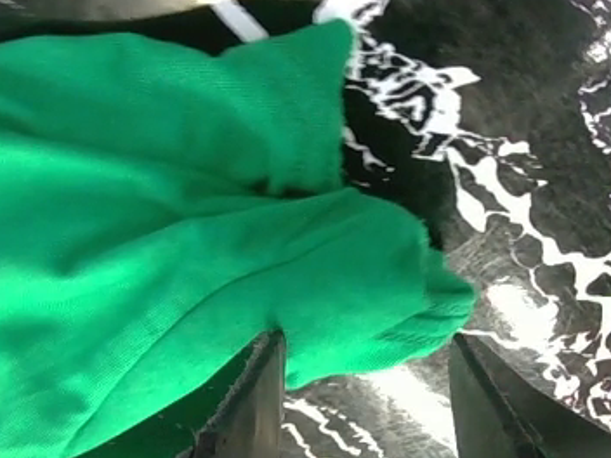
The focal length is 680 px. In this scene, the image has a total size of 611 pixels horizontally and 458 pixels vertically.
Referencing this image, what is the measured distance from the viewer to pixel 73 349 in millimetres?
172

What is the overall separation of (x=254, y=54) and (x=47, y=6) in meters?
0.05

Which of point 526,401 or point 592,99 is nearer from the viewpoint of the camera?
point 526,401

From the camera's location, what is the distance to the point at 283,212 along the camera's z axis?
0.523ft

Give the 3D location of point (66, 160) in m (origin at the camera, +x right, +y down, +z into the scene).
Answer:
(-0.054, -0.015, 0.161)

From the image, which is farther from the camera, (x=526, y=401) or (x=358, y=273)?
(x=358, y=273)

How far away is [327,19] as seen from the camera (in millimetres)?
165

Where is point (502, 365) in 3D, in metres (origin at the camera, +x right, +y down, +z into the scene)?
(0.036, 0.025, 0.121)

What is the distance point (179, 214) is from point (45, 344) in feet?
0.16

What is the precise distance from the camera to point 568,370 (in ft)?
0.76

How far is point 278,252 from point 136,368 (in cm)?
4.6

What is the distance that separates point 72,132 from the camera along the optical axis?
0.537ft

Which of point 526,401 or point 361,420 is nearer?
point 526,401

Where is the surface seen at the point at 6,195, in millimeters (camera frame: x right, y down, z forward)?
(-69, -8, 165)

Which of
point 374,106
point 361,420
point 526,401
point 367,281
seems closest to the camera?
point 526,401

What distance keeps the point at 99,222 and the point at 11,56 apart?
1.72 inches

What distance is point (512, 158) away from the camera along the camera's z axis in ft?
0.59

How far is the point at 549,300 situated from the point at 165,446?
157 mm

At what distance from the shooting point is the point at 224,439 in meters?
0.09

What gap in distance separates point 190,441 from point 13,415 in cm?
10.7

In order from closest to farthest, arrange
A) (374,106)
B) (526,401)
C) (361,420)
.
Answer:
(526,401)
(374,106)
(361,420)

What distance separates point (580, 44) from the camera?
159mm

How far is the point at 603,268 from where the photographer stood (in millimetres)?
200
